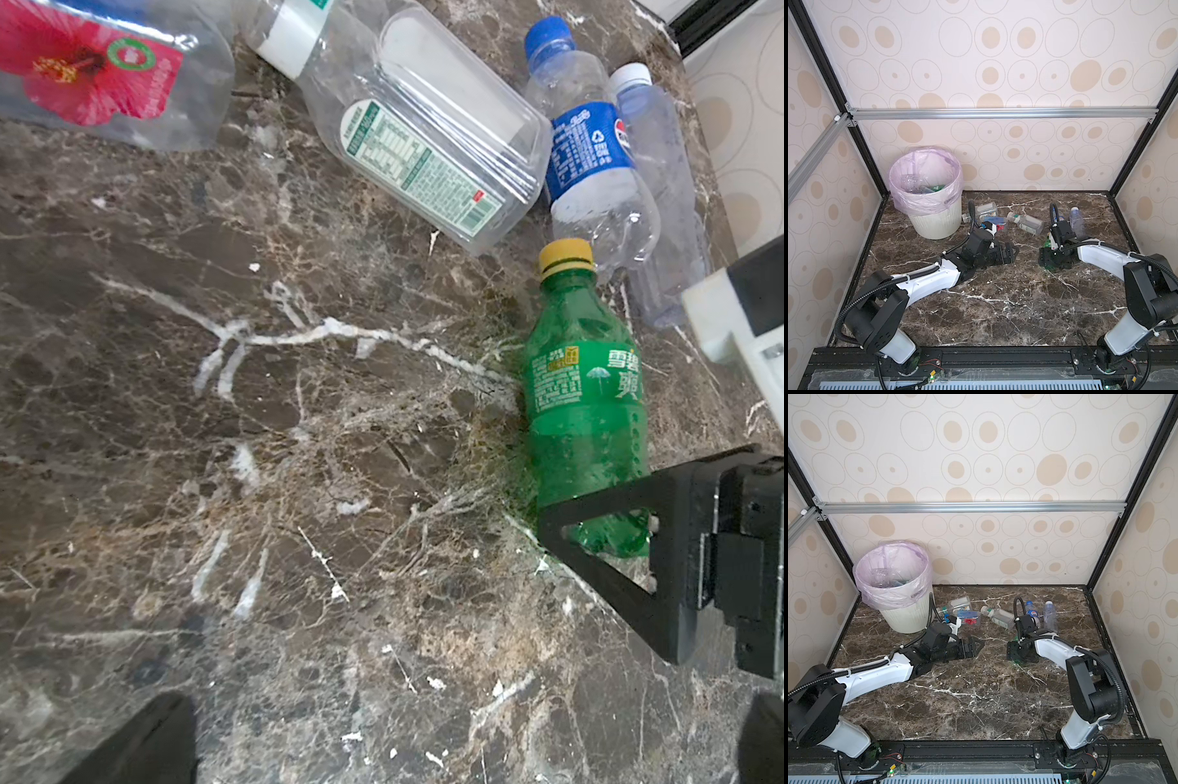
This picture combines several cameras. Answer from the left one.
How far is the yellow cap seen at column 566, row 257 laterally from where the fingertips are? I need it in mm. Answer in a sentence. Relative to the jaws, the side-to-side position of the yellow cap seen at column 566, row 257 is 57 mm right.
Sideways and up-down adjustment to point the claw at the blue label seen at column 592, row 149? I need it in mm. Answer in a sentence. The planar move that aligns the end effector with the blue label seen at column 592, row 149 is 78 mm right and 75 mm up.
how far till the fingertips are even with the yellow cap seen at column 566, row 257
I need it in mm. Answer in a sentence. To be level with the yellow cap seen at column 566, row 257, the gripper must still advance 235 mm.
